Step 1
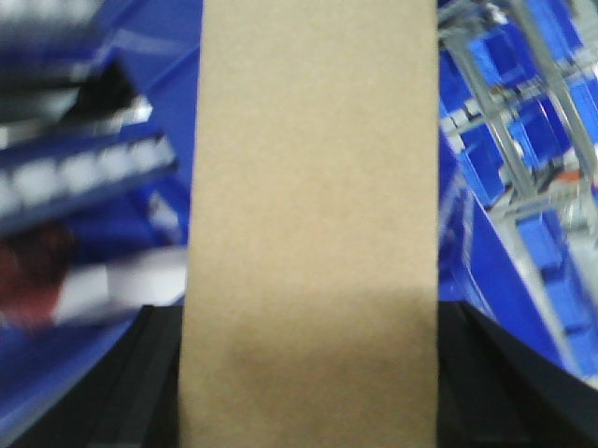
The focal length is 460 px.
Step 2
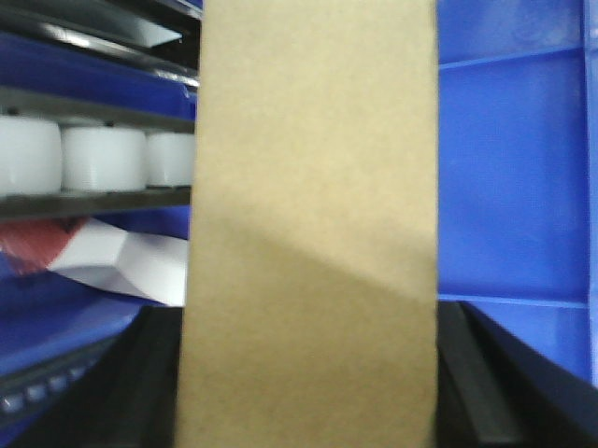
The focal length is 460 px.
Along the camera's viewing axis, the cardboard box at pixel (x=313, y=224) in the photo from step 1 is 8.8 cm out.
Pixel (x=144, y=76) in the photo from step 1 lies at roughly 38.0 cm from the camera.
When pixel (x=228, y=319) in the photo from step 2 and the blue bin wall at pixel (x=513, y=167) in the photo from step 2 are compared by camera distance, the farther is the blue bin wall at pixel (x=513, y=167) in the photo from step 2.
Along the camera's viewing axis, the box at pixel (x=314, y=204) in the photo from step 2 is 8.4 cm out.
